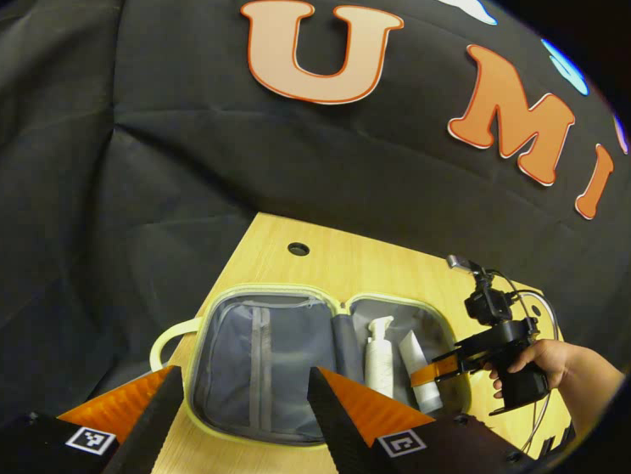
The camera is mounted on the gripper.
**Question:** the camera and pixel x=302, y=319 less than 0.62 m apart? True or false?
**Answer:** True.

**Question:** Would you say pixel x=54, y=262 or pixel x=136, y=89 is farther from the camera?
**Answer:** Pixel x=136, y=89.

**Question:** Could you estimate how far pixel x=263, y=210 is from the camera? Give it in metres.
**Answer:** 0.789 m.

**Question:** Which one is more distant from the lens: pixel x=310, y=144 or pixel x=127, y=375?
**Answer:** Pixel x=127, y=375.

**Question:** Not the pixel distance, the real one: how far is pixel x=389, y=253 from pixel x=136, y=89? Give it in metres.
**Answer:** 0.892 m.

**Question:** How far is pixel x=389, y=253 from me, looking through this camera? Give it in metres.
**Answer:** 0.781 m.

